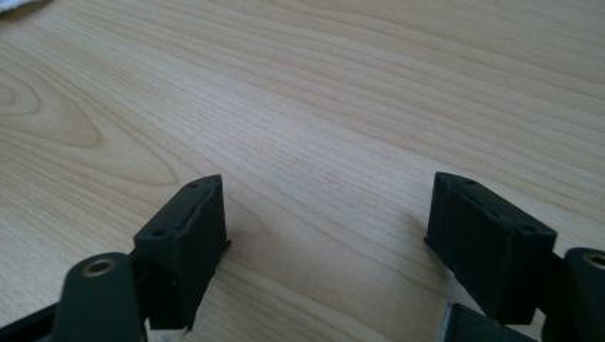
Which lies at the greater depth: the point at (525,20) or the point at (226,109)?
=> The point at (525,20).
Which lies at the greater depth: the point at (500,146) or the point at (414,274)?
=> The point at (500,146).
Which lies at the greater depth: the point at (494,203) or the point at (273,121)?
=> The point at (273,121).
